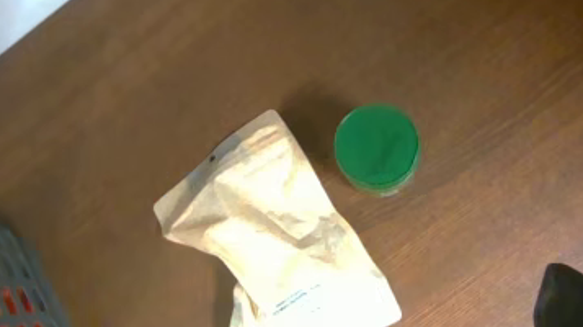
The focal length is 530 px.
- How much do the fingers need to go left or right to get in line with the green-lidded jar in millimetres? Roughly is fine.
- 85 mm right
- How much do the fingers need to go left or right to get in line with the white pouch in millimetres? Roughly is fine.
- 19 mm left
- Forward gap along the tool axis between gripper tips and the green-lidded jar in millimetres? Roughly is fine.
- 294 mm
